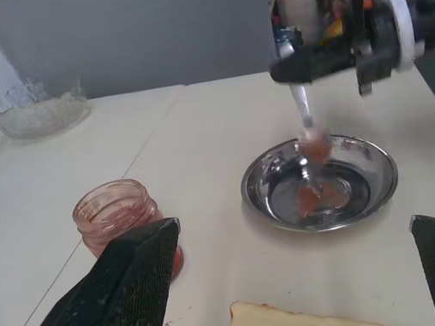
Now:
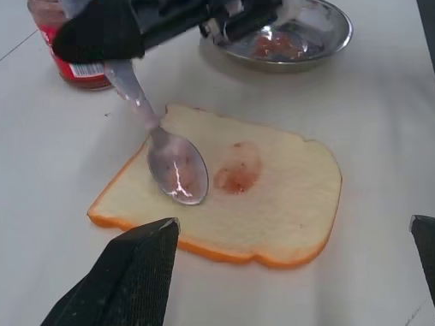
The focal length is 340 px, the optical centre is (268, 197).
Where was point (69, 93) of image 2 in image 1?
hidden
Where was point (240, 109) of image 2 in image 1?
[305, 290]
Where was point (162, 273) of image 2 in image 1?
on the gripper
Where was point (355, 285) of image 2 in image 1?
out of view
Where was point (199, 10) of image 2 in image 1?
moved
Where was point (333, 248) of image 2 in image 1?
out of view
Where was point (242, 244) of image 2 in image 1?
out of view
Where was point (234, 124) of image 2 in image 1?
[305, 318]
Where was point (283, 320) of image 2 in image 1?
out of view
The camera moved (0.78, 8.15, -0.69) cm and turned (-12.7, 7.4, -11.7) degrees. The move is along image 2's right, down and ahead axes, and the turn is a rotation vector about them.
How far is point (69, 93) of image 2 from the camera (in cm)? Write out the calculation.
Match in image 1: hidden, so can't triangulate
Depth ≈ 26.2 cm
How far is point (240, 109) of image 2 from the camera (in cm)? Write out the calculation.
Match in image 1: (305, 290)
Lens distortion: small
Corrected for the turn = (305, 290) rotated by (12.7, -7.4, 11.7) degrees = (249, 214)
Parallax in y = 214 − 109 = 105 px
Pixels from centre = 214 − 197 = 17 px
Depth = (focal length × move down − pixels from centre × move ahead) ÷ parallax = (340 × 8.15 − 17 × (-0.69)) ÷ 105 = (2771 − (-11.73)) ÷ 105 = 2782.73 ÷ 105 = 26.5 cm
